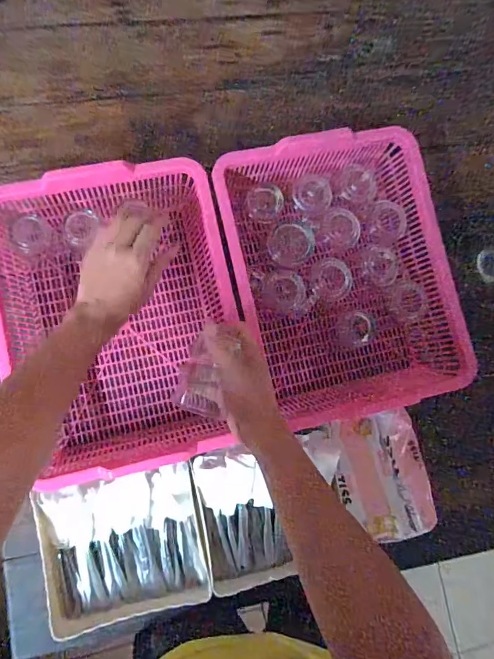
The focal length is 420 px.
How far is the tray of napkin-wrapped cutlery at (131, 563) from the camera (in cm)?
58.4
